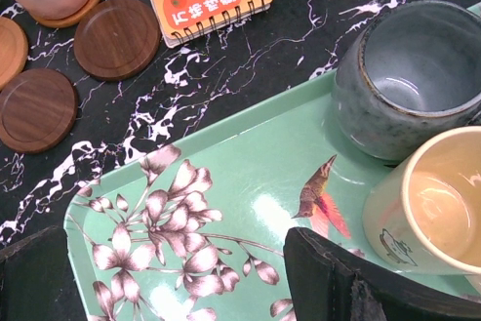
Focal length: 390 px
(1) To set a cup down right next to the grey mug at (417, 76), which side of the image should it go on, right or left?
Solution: Right
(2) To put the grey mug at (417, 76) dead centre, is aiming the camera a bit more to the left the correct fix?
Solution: No
